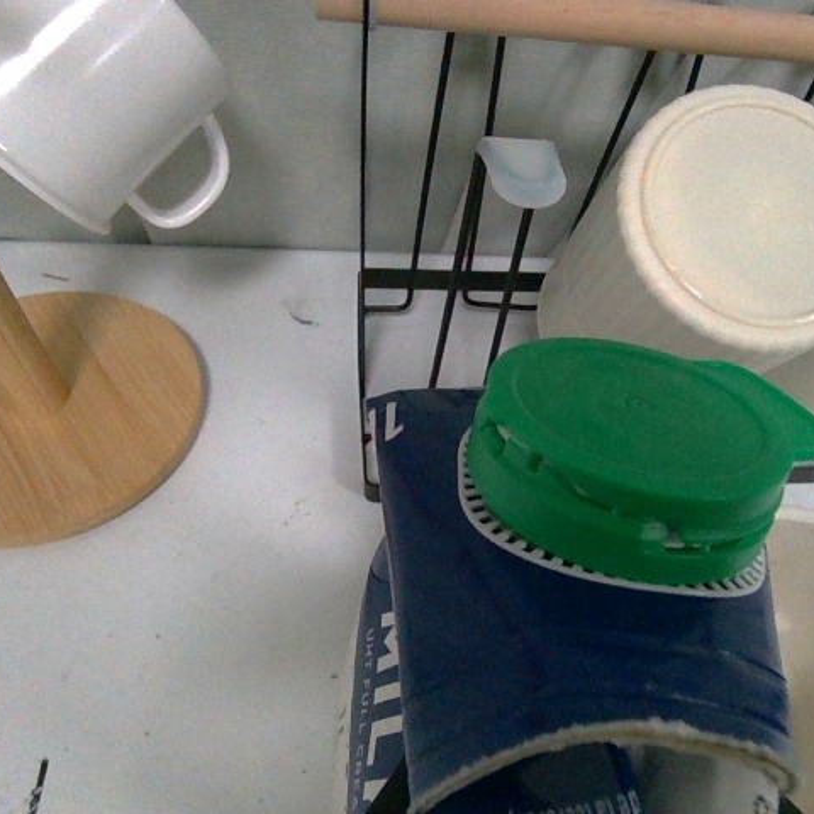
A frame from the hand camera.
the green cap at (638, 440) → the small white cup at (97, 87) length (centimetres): 18.9
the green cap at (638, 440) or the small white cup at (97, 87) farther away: small white cup
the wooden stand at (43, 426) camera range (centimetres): 26.7
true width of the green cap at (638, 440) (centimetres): 3.5
